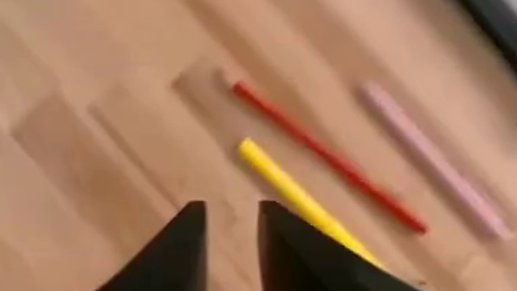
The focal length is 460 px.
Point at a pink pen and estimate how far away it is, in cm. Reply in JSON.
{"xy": [435, 161], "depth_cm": 31.0}
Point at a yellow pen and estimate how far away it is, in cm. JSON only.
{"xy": [299, 200], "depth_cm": 29.4}
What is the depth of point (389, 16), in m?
0.31
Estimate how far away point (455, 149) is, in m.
0.31
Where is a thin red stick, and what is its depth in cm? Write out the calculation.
Pixel: (328, 159)
Edges: (234, 83), (425, 231)
Size in pixels = √((425 − 234)² + (231 − 83)²) = 242 px
Actual size ≈ 16.1 cm
Distance from the camera = focal length × actual size ÷ size in pixels = 460 × 16.1 ÷ 242 = 30.6 cm
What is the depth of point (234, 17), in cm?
29.8
